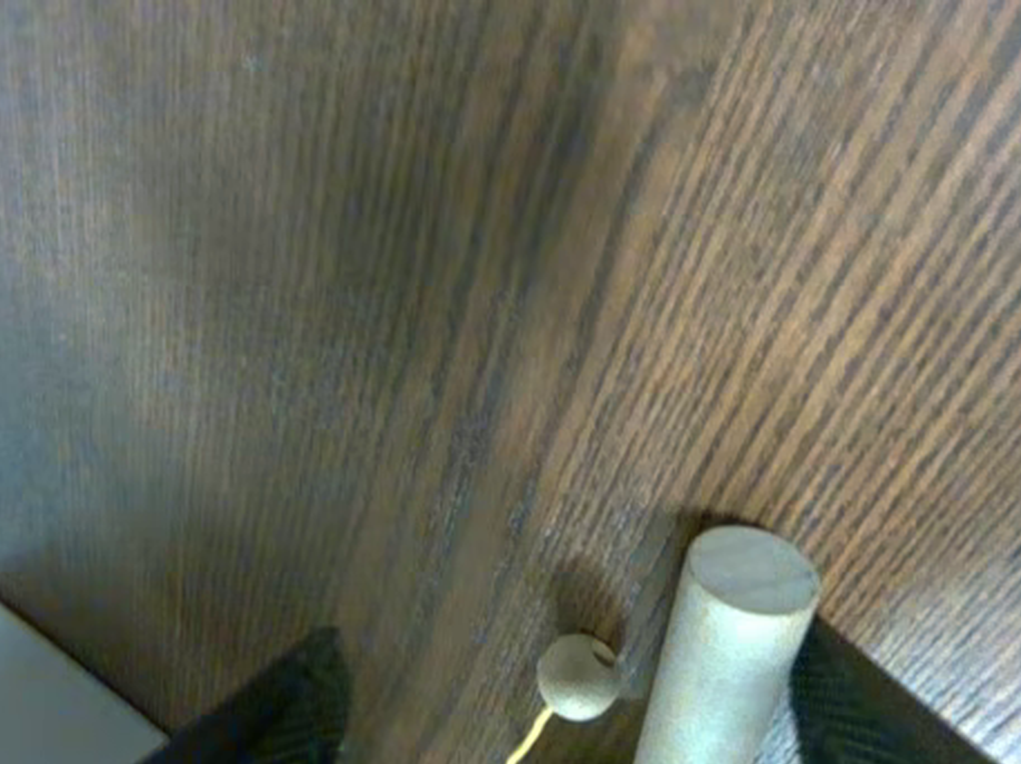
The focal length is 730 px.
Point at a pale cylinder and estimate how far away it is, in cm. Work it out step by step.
Position in the image: (745, 604)
Edges: (662, 658), (783, 688)
Apparent span = sqrt((783 - 662)^2 + (688 - 658)^2) = 125 px
Actual span: about 1.5 cm
Depth = focal length * actual span / apparent span = 730 * 1.5 / 125 = 8.8 cm
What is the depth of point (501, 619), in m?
0.121
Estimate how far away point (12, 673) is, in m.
0.190
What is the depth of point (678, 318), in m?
0.088
